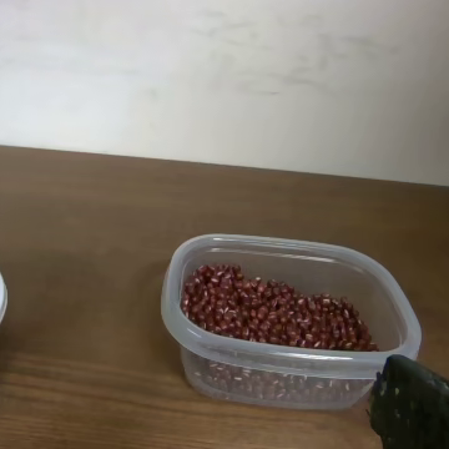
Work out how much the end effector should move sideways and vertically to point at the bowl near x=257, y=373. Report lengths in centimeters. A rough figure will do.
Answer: right by 4 cm, down by 11 cm
